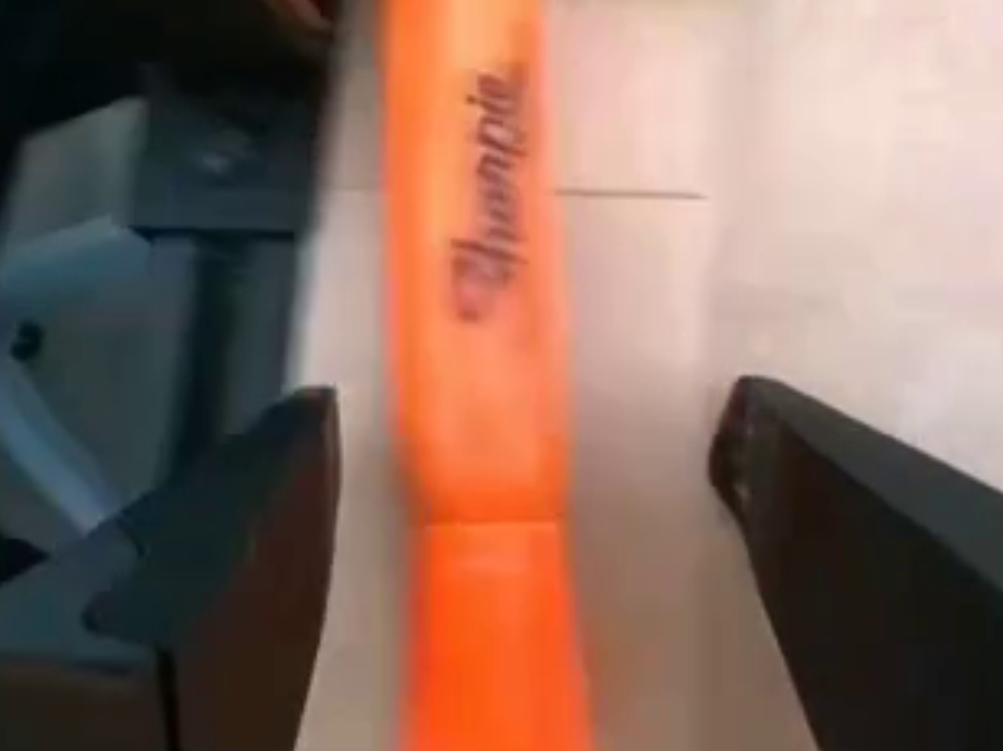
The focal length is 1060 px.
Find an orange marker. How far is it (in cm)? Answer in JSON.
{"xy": [468, 272], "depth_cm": 10.0}
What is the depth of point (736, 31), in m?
0.11
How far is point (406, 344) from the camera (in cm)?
10.1
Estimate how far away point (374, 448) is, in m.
0.11
